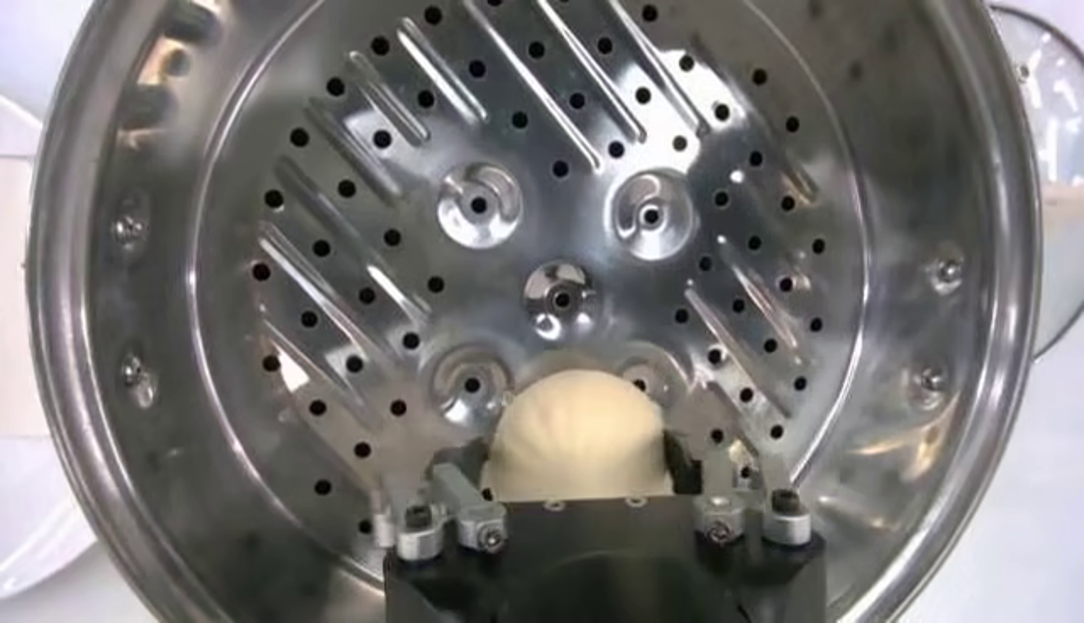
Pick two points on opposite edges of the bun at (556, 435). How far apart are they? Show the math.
Real span ≈ 7.0 cm
Opposite edges: (493, 439), (662, 431)
Apparent span = √((662 − 493)² + (439 − 431)²) = 169 px
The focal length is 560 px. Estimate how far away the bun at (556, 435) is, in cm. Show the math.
Depth = focal length × real span / apparent span = 560 × 7.0 / 169 = 23.2 cm
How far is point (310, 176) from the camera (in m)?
0.210
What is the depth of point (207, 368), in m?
0.204
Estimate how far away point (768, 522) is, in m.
0.149
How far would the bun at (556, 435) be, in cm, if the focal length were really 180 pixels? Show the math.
Depth = focal length × real span / apparent span = 180 × 7.0 / 169 = 7.5 cm
